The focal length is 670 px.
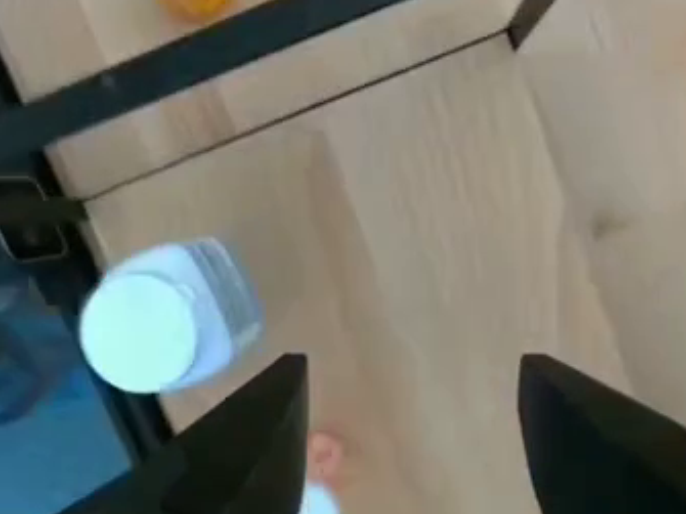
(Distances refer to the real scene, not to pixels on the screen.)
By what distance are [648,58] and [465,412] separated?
186 mm

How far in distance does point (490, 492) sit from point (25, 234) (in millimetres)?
241

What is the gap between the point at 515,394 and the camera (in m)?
0.28

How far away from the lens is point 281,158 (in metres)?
0.28

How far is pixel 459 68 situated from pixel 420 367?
0.13 m

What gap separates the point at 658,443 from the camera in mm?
71

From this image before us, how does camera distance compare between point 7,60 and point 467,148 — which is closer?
point 467,148

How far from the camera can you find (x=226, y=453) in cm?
7.0

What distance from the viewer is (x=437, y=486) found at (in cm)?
29.1

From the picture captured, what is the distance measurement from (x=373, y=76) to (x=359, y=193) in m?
0.07

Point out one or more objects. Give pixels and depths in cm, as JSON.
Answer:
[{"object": "white bottle", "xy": [162, 316], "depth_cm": 20.8}]

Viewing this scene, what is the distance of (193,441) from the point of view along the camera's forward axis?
7.3 cm

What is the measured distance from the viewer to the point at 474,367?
0.28 metres

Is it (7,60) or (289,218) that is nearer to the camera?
(289,218)

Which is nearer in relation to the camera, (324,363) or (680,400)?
(324,363)

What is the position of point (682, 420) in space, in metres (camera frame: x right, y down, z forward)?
(0.170, 0.082, 0.322)

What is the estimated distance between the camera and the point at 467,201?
0.28 m

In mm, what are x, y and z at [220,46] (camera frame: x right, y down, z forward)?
(-27, -47, 149)
